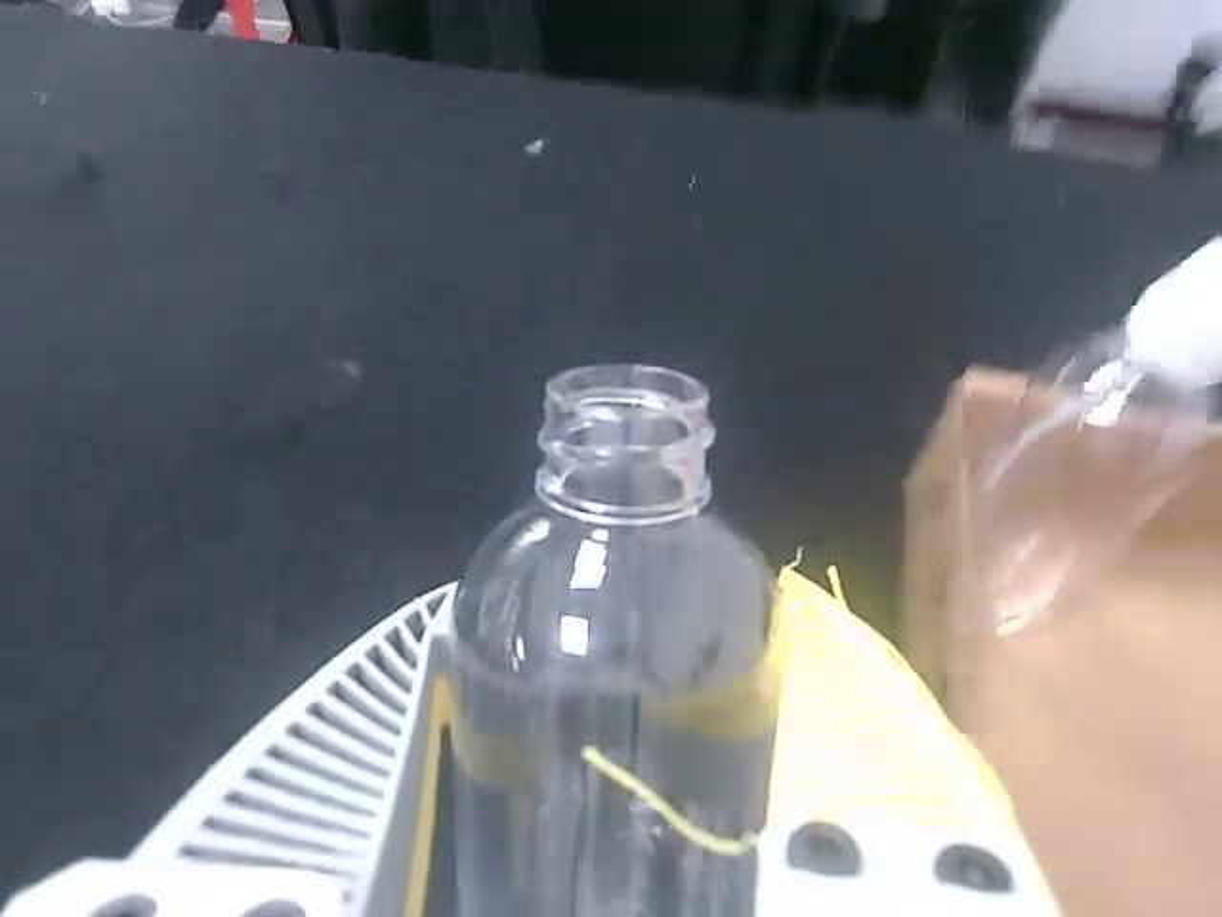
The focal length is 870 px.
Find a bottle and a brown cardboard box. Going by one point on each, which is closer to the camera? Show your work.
Bottle: at (613, 606), depth ≈ 10.2 cm
Brown cardboard box: at (1093, 707), depth ≈ 25.3 cm
Comparison: 10.2 < 25.3
Answer: bottle
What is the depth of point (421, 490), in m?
0.28
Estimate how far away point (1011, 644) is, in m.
0.26
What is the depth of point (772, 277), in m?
0.35
